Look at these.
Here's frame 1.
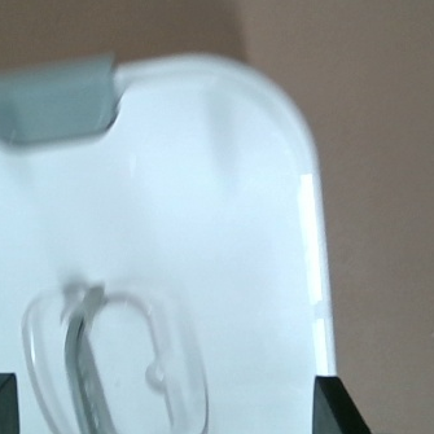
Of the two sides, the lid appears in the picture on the left.
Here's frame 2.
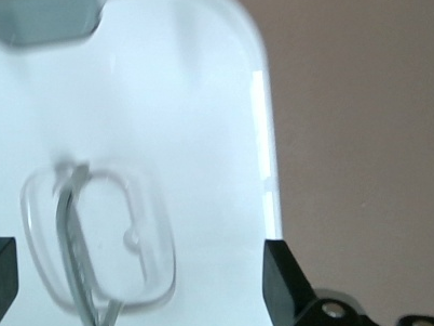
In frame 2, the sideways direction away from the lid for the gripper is right.
